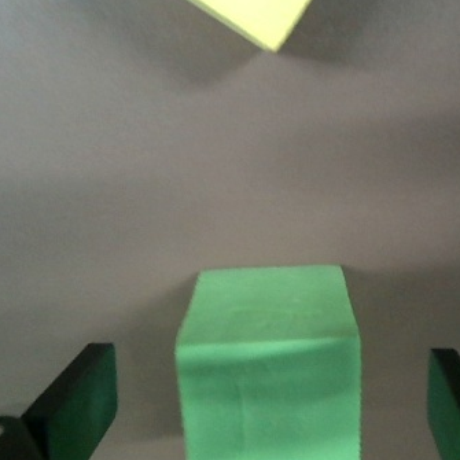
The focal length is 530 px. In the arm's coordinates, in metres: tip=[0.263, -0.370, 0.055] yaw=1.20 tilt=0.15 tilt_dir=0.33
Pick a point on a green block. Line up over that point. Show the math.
Green block: pixel (269, 338)
Going straight down, the gripper lands at: (271, 356)
Error right in the picture ≈ -0.001 m
Error up in the picture ≈ 0.005 m
Picture right, in the arm's axes = (cos(yaw), sin(yaw)) = (cos(1.20), sin(1.20)) = (0.362, 0.932)
Picture up, in the arm's axes = (-sin(yaw), cos(yaw)) = (-0.932, 0.362)
Move = error right * picture right + error up * picture up = -0.001 * (0.362, 0.932) + 0.005 * (-0.932, 0.362) = (-0.005, 0.001) m
Goal = tip + move = (0.263, -0.370) + (-0.005, 0.001) = (0.258, -0.369) m
Length of the move = sqrt((-0.005)^2 + 0.001^2) = 0.005 m
Lined up to begin with (within 0.02 m)? 0.005 < 0.02, so yes
